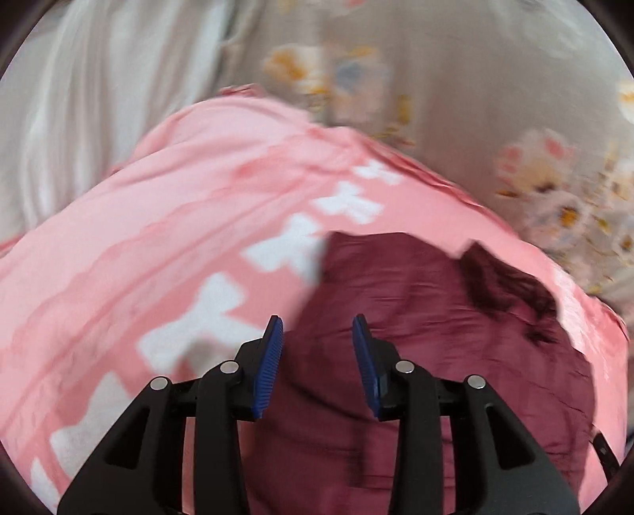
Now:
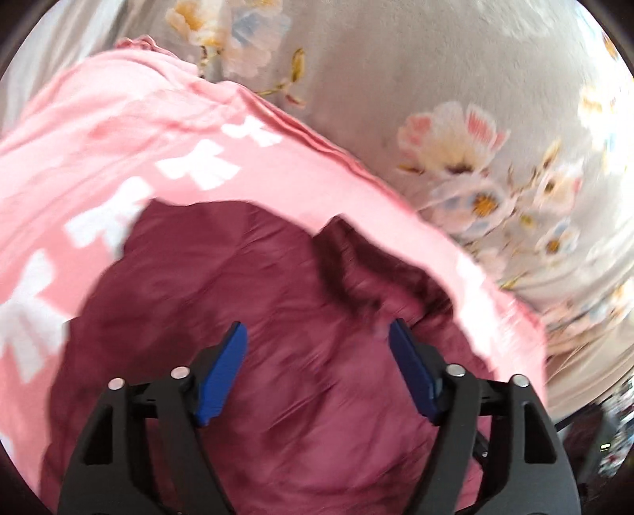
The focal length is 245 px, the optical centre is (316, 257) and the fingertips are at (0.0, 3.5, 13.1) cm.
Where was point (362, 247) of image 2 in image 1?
[494, 263]
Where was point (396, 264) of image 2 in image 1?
[517, 276]
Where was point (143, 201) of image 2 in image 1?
[317, 233]
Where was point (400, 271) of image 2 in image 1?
[520, 281]
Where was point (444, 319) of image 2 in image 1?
[550, 323]
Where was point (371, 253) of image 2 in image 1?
[500, 267]
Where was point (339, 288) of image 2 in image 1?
[483, 298]
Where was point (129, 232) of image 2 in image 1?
[318, 260]
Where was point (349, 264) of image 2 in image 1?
[490, 277]
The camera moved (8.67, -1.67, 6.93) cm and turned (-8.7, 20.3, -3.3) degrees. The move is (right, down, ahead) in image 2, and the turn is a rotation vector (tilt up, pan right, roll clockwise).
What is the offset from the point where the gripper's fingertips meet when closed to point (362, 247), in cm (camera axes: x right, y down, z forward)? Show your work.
In image 1: (494, 263)
Lens distortion: too large to triangulate
Depth ≈ 27.9 cm
Right of the camera = (x − centre x) × depth ÷ focal length = (362 − 316) × 27.9 ÷ 245 = 5.2 cm
Down from the camera = (y − centre y) × depth ÷ focal length = (247 − 257) × 27.9 ÷ 245 = -1.1 cm
Offset = (right, down, depth) − fingertips = (5.2, -1.1, 27.9) − (0.0, 3.5, 13.1) = (5.2, -4.6, 14.8) cm
Between the fingers? no
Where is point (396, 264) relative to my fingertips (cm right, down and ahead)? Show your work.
In image 1: (517, 276)
Lens distortion: too large to triangulate
Depth ≈ 30.3 cm
Right of the camera ≈ 10.3 cm
Down from the camera ≈ 1.0 cm
Offset = (right, down, depth) − fingertips = (10.3, 1.0, 30.3) − (0.0, 3.5, 13.1) = (10.3, -2.5, 17.2) cm
Between the fingers? no
